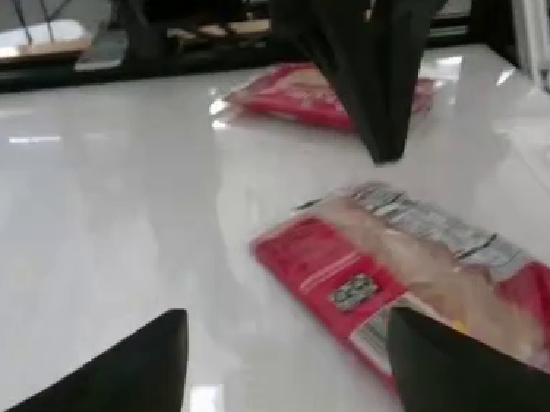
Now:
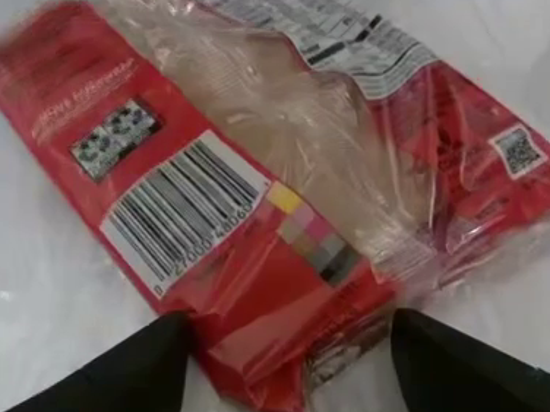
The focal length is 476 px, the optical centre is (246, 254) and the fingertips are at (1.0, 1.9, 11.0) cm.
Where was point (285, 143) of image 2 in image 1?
[453, 301]
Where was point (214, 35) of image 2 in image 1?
[401, 241]
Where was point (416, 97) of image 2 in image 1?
[525, 279]
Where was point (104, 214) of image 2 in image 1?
[351, 331]
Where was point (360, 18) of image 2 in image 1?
[484, 235]
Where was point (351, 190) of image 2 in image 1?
[496, 326]
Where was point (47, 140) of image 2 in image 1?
[310, 292]
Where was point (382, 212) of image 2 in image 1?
[515, 338]
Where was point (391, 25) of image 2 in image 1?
[504, 239]
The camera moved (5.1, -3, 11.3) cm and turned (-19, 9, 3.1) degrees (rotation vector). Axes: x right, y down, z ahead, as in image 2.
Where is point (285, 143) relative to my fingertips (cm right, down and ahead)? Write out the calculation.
Match in image 1: (453, 301)
Lens distortion: small
Corrected for the turn = (453, 301) rotated by (19, -9, -3.1) degrees = (371, 133)
Parallax in x = 371 - 285 = 86 px
Pixels from centre = 371 - 246 = 125 px
Depth = (focal length · move right - pixels from centre · move ahead) / parallax = (476 · 5.1 - 125 · 11.3) / 86 = (2427.6 - 1412.5) / 86 = 1015.1 / 86 = 11.8 cm
Right of the camera = (x - centre x) · depth / focal length = (285 - 246) · 11.8 / 476 = 1.0 cm
Down from the camera = (y - centre y) · depth / focal length = (143 - 254) · 11.8 / 476 = -2.8 cm
Offset = (right, down, depth) - fingertips = (1.0, -2.8, 11.8) - (1.0, 1.9, 11.0) = (0.0, -4.7, 0.8) cm
Would closing now pinch that exact spot? no
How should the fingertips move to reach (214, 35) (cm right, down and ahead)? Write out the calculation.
Match in image 1: (401, 241)
Lens distortion: small
Corrected for the turn = (401, 241) rotated by (19, -9, -3.1) degrees = (323, 72)
Parallax in x = 323 - 214 = 109 px
Pixels from centre = 323 - 246 = 77 px
Depth = (focal length · move right - pixels from centre · move ahead) / parallax = (476 · 5.1 - 77 · 11.3) / 109 = (2427.6 - 870.1) / 109 = 1557.5 / 109 = 14.3 cm
Right of the camera = (x - centre x) · depth / focal length = (214 - 246) · 14.3 / 476 = -1.0 cm
Down from the camera = (y - centre y) · depth / focal length = (35 - 254) · 14.3 / 476 = -6.6 cm
Offset = (right, down, depth) - fingertips = (-1.0, -6.6, 14.3) - (1.0, 1.9, 11.0) = (-2.0, -8.5, 3.3) cm
Would closing now pinch that exact spot? no
